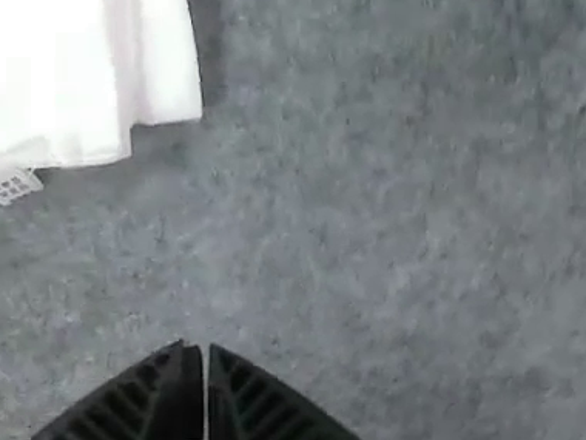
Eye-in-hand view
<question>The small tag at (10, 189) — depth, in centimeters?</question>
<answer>The camera is 19.7 cm from the small tag at (10, 189).</answer>
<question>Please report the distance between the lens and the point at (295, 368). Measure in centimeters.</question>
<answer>About 21.5 cm from the camera.</answer>
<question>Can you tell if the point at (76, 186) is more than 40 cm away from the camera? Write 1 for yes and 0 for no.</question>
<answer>0</answer>
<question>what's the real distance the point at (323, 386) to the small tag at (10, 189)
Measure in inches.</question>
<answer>They're about 4.4 in apart.</answer>
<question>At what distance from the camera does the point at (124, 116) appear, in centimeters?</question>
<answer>Around 19.0 cm.</answer>
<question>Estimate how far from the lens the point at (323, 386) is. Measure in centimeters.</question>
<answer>I'd estimate 21.7 cm.</answer>
